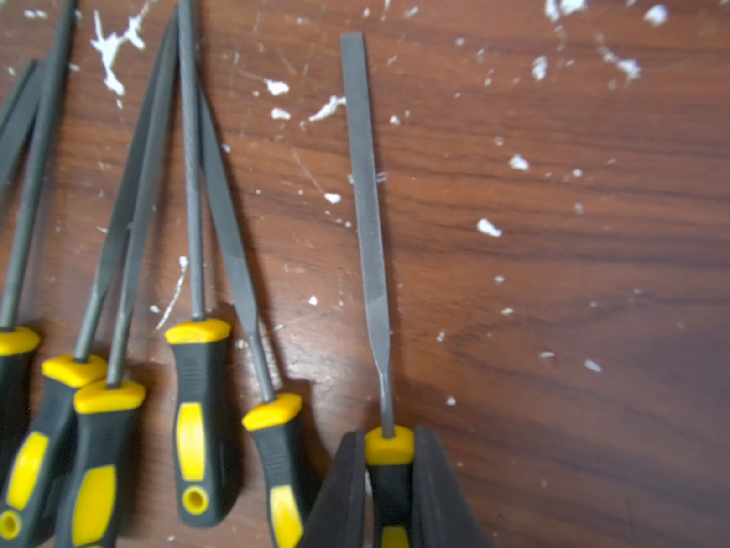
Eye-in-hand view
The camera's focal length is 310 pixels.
### What is the direct line distance between the spot at pixel x=518, y=107 and the spot at pixel x=638, y=155 in centimetres? Round it. Just the number.
4

### Depth comparison between the spot at pixel x=299, y=525 and the spot at pixel x=93, y=276: which is farther?
spot at pixel x=93, y=276

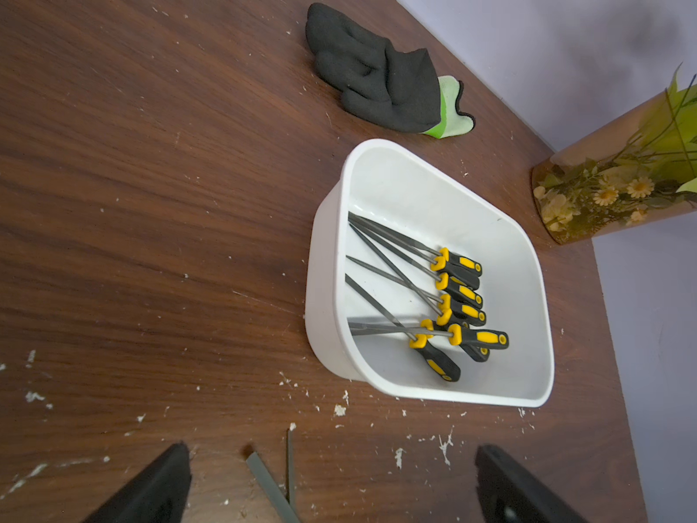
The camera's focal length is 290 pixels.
### What is the direct line distance between the spot at pixel x=255, y=330 and the spot at pixel x=119, y=269 in centimetres? Round it. Just the number.
8

### Depth comparison between the spot at pixel x=140, y=124 and the spot at pixel x=86, y=295: which is farther?
spot at pixel x=140, y=124

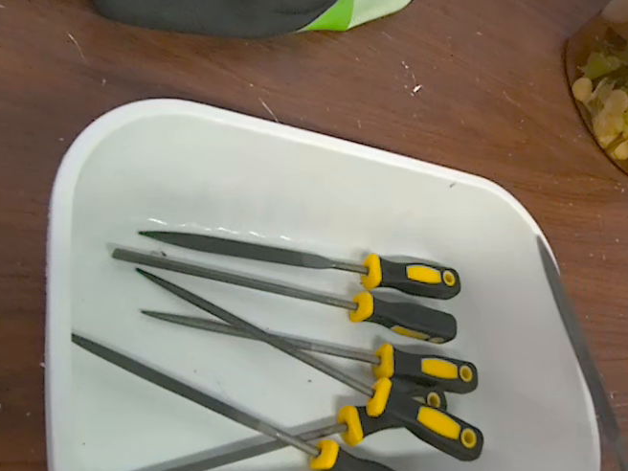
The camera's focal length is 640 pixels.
### What is the direct line distance between the spot at pixel x=125, y=254 and the spot at pixel x=252, y=123 in centimetres? Round it. Just the number.
7

### Depth comparison between the spot at pixel x=17, y=347 and the spot at pixel x=533, y=228: which is farther?
spot at pixel x=533, y=228

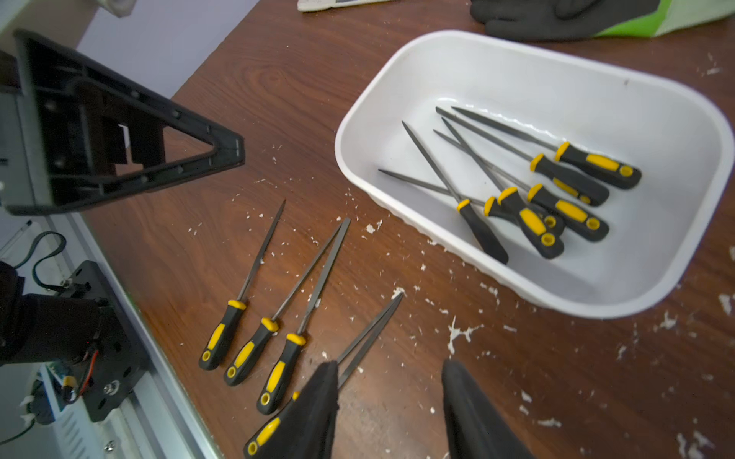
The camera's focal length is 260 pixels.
### What is the direct line distance between the spot at pixel x=194, y=177 and the spot at pixel x=208, y=222 in centimetres? Round it. Just the number.
23

### Depth comparison between the spot at pixel x=546, y=17 and the spot at pixel x=208, y=222: which is farther?
spot at pixel x=208, y=222

